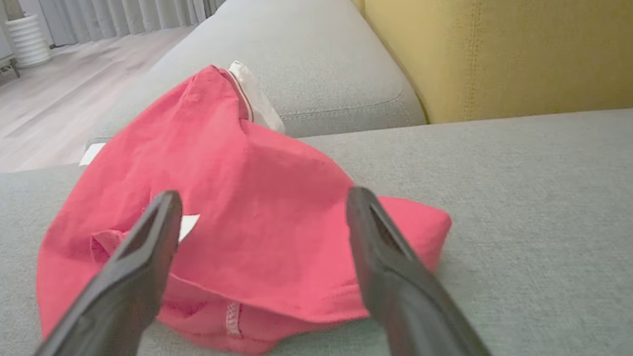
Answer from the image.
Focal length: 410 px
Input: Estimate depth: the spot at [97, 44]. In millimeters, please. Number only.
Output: 3418
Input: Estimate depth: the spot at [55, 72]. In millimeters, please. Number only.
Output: 2603
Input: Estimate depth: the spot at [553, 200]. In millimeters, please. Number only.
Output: 294
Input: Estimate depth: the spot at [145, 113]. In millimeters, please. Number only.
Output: 325
